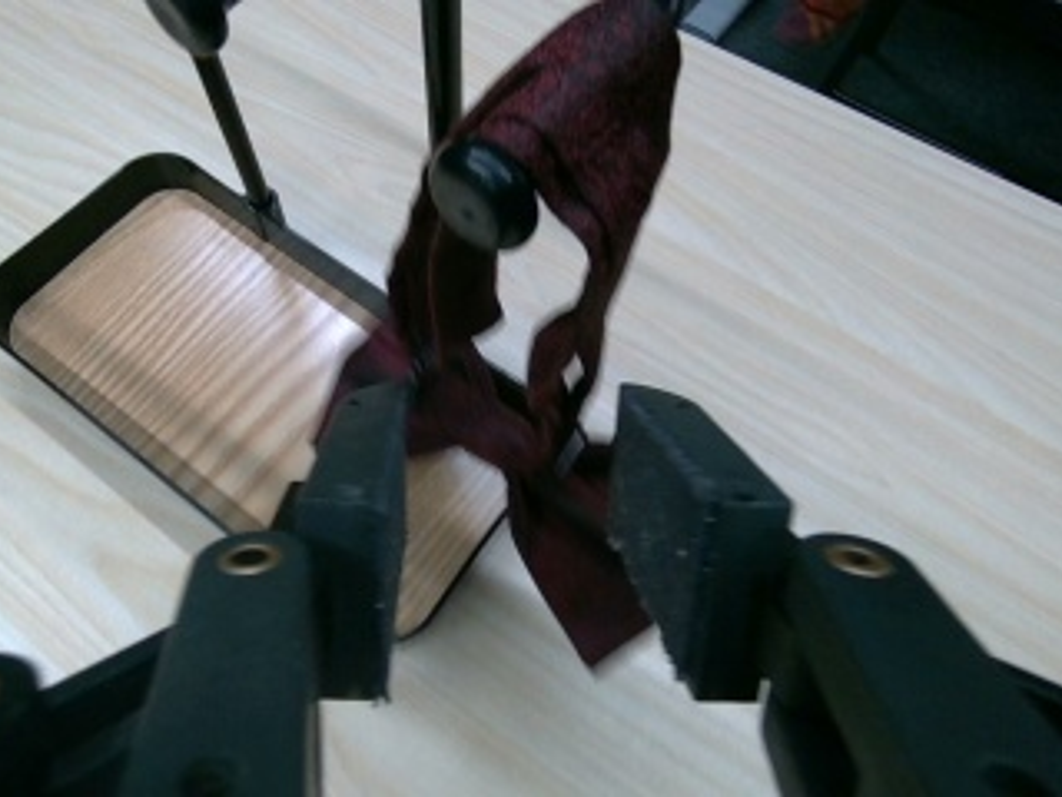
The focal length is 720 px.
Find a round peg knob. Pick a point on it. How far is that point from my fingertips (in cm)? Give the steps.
Where the fingertips would meet: pixel (507, 440), depth ~ 11.2 cm
Round peg knob: pixel (486, 190), depth ~ 7.6 cm
Forward = object depth - fingertip depth = 7.6 - 11.2 = -3.6 cm
Right of the fingertips ~ -0.5 cm
Down from the fingertips ~ -2.8 cm
Distance = sqrt(forward**2 + right**2 + down**2) = sqrt((-3.6)**2 + (-0.5)**2 + (-2.8)**2) = 4.6 cm
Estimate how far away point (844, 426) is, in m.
0.275
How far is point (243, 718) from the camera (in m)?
0.051
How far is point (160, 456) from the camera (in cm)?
25.5
